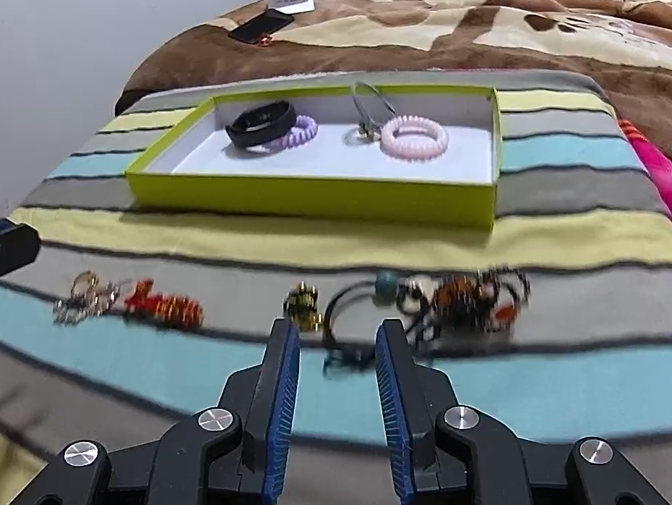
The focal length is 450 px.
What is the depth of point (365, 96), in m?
0.386
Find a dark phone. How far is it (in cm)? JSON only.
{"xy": [270, 22], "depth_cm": 97.8}
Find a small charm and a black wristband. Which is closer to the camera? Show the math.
Small charm: pixel (306, 293), depth ≈ 22.8 cm
Black wristband: pixel (258, 126), depth ≈ 36.9 cm
Compare the depths: 22.8 < 36.9
Answer: small charm
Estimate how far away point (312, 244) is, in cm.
27.1
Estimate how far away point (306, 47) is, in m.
0.846
